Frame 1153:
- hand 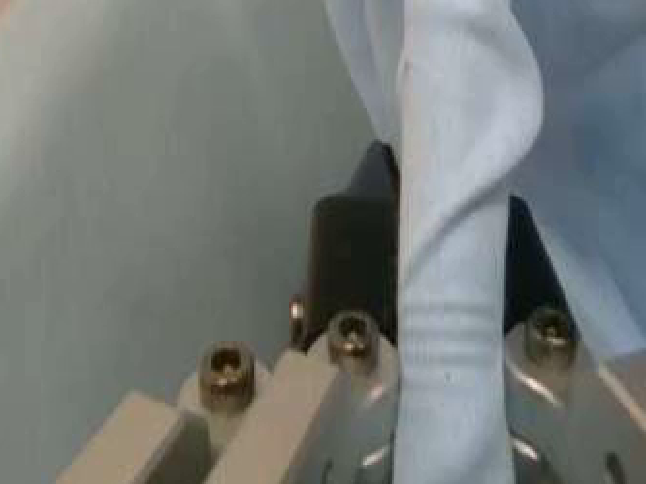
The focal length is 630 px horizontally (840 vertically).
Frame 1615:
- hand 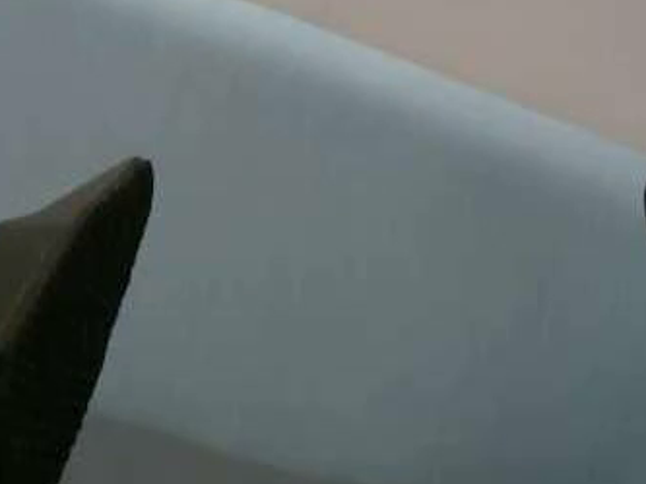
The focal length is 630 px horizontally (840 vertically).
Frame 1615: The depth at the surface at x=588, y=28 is 0.793 m.
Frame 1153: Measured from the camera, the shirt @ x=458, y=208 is 0.104 m away.
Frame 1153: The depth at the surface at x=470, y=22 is 0.105 m.
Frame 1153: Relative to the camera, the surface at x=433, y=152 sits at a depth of 0.105 m.
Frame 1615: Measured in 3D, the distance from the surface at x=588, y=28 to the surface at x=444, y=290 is 0.521 m.
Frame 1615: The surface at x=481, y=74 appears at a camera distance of 0.795 m.
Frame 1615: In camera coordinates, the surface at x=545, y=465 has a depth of 0.448 m.
